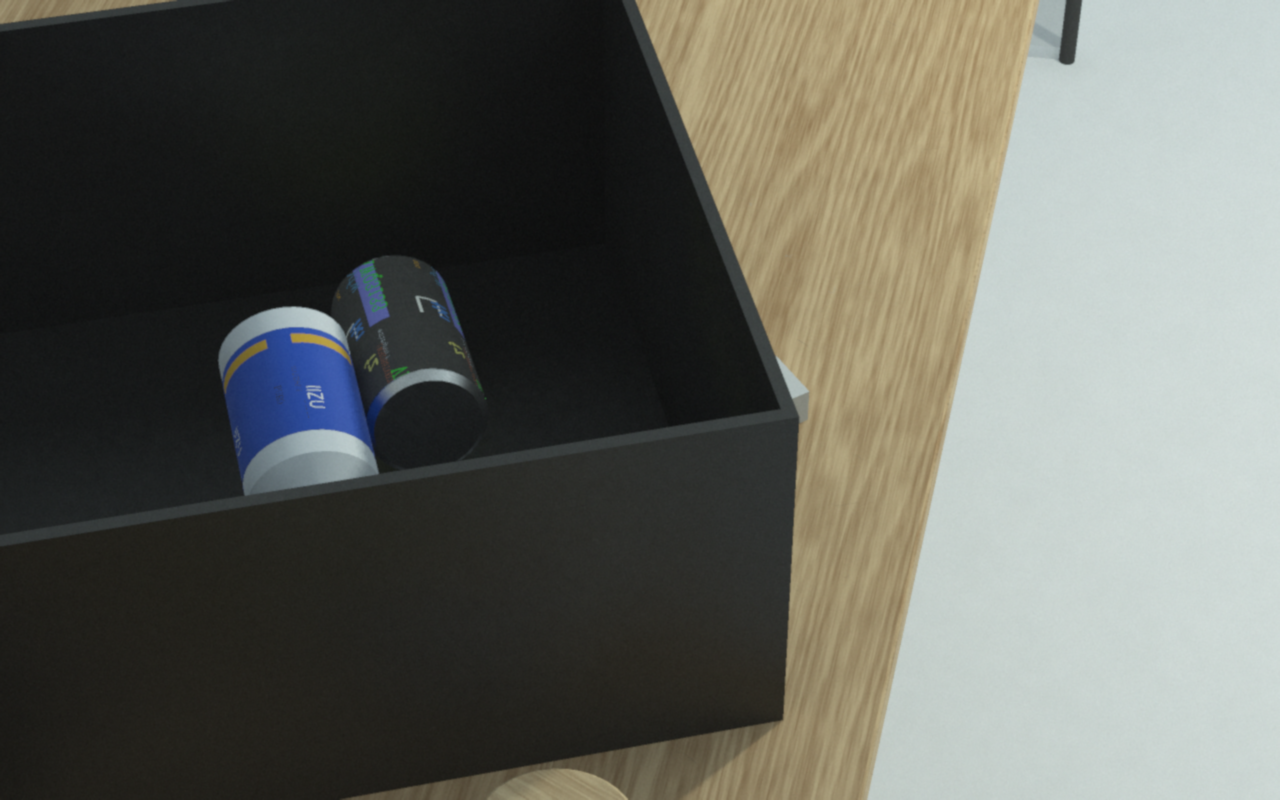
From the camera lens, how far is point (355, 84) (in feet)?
5.670

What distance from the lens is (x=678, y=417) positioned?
1.701 metres

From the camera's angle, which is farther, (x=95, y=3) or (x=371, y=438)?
(x=95, y=3)

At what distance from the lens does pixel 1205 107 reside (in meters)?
3.219

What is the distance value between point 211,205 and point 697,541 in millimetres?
444

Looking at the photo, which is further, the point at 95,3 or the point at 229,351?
the point at 95,3

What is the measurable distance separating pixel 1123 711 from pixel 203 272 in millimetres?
1110

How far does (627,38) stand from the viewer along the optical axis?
1.673m

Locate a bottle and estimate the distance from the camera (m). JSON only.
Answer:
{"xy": [294, 402], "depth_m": 1.539}

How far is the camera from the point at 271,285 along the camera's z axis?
1.815 meters

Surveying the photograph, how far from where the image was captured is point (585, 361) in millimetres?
1776

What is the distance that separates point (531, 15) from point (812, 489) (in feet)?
1.032

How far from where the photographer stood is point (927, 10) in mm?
2035

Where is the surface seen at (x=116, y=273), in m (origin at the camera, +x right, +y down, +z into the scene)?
(-0.309, -0.075, 1.781)

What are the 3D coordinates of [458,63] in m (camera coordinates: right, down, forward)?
(-0.104, -0.194, 1.735)

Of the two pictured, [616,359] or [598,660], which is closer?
[598,660]

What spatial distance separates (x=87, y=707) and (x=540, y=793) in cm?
22.4

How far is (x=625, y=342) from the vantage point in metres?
1.788
